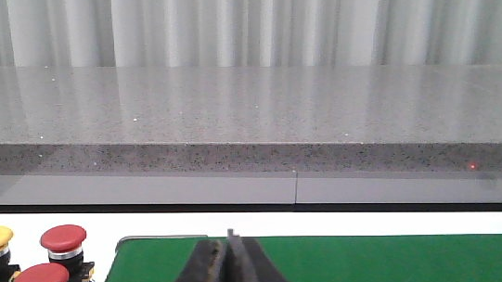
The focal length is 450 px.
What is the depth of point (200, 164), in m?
0.573
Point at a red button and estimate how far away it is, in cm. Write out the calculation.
Location: (65, 237)
Edges: (41, 238), (84, 238)
Apparent span = 84 - 41 = 43 px
Real span: about 3.6 cm
Depth = focal length * real span / apparent span = 450 * 3.6 / 43 = 37.7 cm
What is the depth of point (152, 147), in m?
0.564
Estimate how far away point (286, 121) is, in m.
0.651
